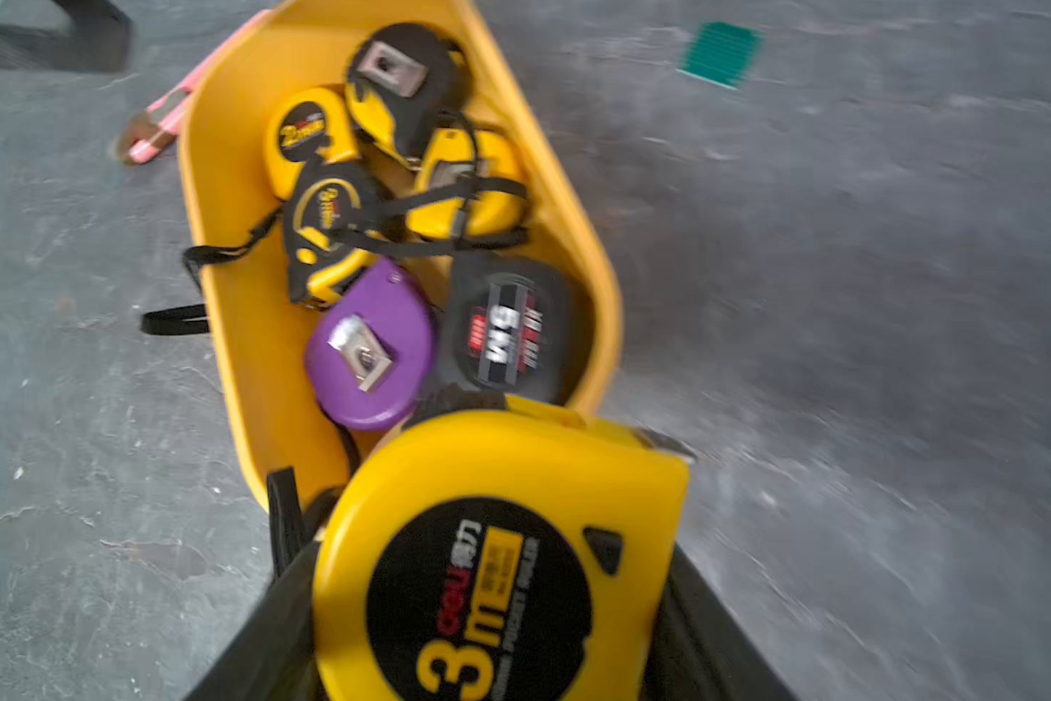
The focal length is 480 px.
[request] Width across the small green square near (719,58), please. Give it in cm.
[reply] ~2.9 cm.
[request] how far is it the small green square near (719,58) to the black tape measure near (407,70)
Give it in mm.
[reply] ~159 mm.
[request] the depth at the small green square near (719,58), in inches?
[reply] ~9.6 in.
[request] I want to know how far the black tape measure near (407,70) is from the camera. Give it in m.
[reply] ~0.256 m.
